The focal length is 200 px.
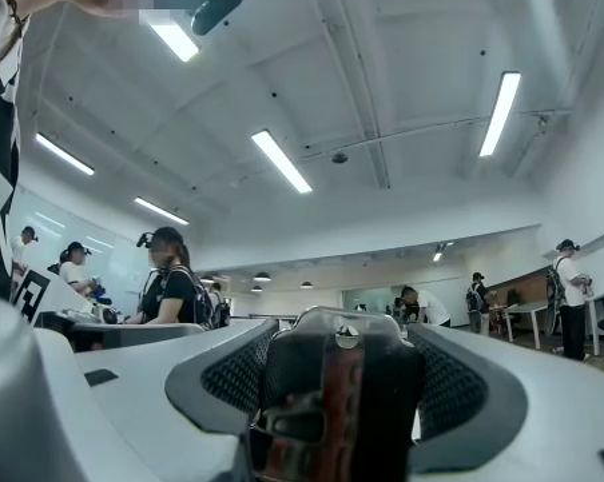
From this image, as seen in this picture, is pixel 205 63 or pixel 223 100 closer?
pixel 205 63

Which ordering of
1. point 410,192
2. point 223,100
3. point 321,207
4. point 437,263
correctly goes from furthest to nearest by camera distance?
point 437,263 → point 321,207 → point 410,192 → point 223,100

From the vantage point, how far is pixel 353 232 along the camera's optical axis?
11.795ft

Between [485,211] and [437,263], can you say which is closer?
[485,211]

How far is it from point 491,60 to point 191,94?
3761mm

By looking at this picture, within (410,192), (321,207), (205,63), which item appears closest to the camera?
(205,63)

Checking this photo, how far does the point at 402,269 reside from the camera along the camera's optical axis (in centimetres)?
592.1

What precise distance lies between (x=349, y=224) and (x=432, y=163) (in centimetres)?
190.7

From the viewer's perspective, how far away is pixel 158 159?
3.480 m

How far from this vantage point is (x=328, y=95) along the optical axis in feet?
7.026

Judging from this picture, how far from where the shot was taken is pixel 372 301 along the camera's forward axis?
19.148 ft

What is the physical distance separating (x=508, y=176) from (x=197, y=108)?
17.769 feet

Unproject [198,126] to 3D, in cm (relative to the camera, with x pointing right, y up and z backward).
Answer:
(-170.5, 175.1, -280.2)

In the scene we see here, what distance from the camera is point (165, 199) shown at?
4.647 metres

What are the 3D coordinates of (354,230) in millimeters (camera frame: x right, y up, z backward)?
(963, 189, -3594)

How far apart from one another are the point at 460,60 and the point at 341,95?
4.881 feet

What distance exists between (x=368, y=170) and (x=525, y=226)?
9.925ft

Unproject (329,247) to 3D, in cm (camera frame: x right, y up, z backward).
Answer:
(50.4, -13.0, -373.0)

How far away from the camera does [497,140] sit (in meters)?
1.443

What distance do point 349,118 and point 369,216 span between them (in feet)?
5.912

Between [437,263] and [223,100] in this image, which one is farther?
[437,263]

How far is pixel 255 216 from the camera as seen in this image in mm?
4772

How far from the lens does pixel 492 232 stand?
2.394 meters
